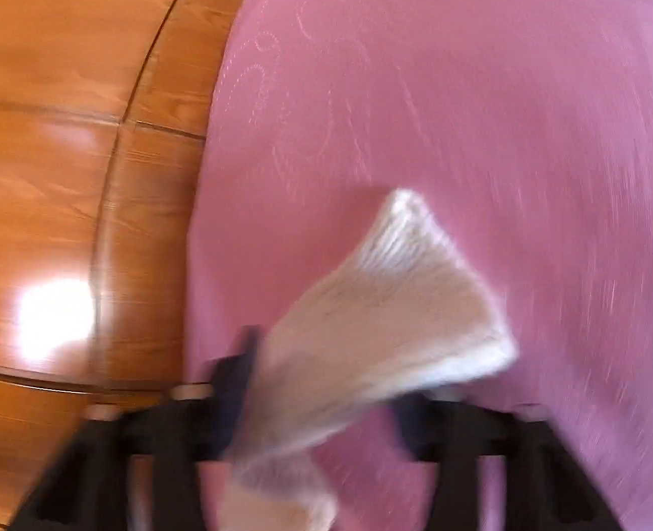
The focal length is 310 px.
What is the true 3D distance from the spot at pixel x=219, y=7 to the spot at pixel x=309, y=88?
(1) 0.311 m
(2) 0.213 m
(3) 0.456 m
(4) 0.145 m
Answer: (3) 0.456 m
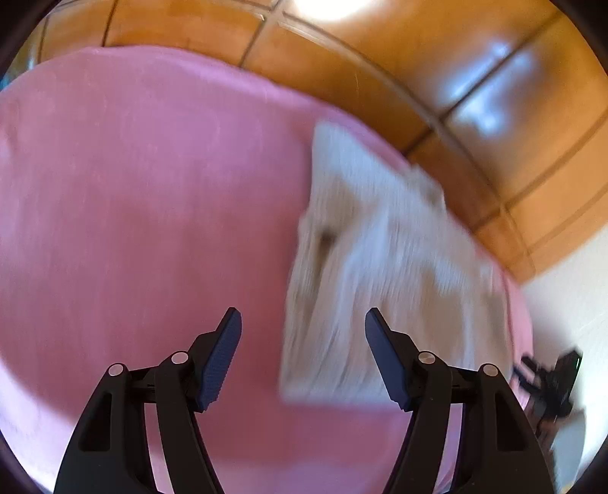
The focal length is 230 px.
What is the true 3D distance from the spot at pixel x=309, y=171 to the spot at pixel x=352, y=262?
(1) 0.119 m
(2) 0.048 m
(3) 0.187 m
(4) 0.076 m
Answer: (1) 0.119 m
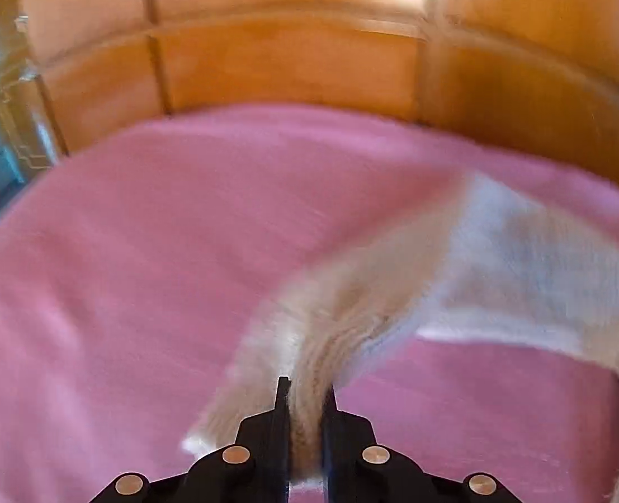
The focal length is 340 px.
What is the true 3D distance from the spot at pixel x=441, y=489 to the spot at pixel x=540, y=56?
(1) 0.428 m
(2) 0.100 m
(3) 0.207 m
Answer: (1) 0.428 m
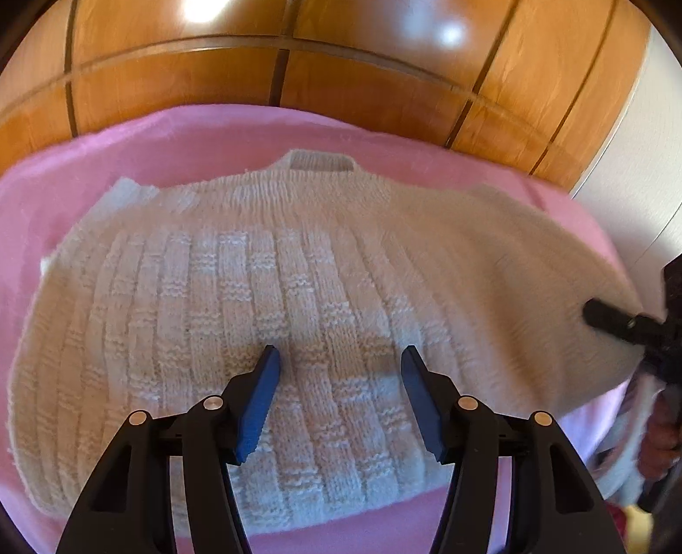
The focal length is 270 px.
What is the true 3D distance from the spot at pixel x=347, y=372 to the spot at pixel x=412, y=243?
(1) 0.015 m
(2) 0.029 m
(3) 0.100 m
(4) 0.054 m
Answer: (3) 0.100 m
